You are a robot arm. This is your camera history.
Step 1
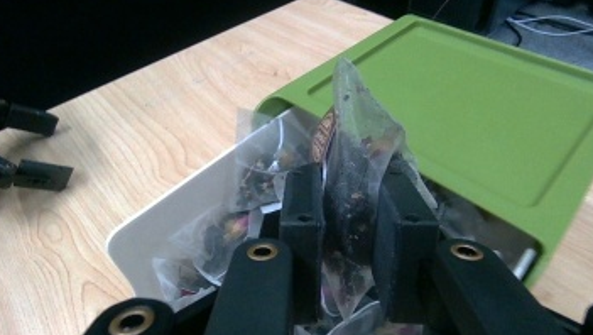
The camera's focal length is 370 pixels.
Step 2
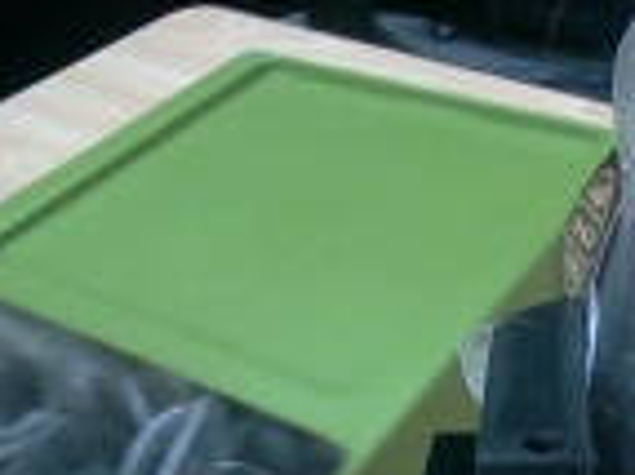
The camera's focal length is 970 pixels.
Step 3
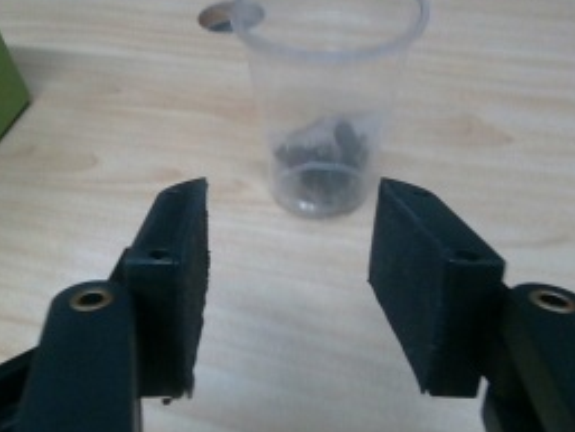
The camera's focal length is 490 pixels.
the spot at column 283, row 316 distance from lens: 7.8 inches
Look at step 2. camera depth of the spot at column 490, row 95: 21.2 inches
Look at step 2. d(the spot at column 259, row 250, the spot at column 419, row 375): 2.6 inches
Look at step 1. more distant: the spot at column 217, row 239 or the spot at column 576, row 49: The spot at column 576, row 49
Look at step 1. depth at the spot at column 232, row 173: 7.3 inches
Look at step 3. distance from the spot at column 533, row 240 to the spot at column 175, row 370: 7.5 inches
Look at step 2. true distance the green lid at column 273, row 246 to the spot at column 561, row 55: 60.3 inches
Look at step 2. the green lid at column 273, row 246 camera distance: 9.4 inches
